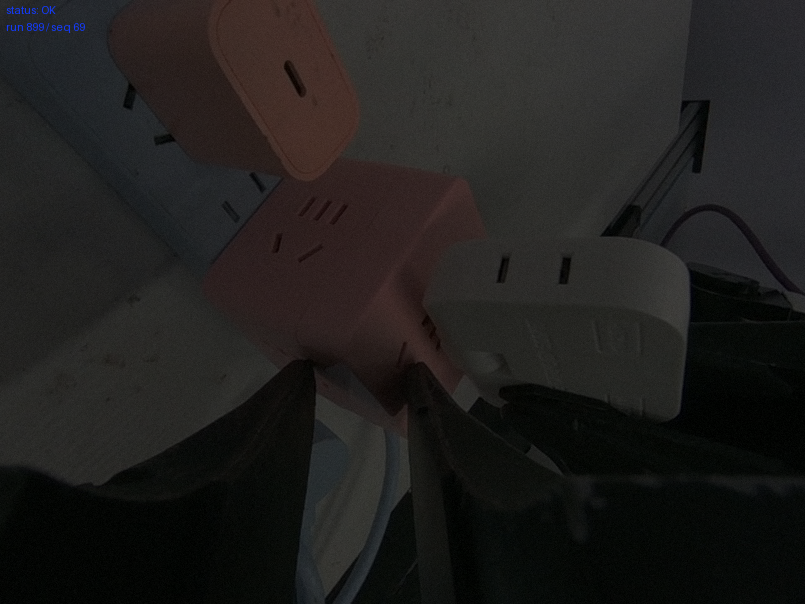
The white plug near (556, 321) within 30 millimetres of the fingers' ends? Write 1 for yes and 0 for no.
0
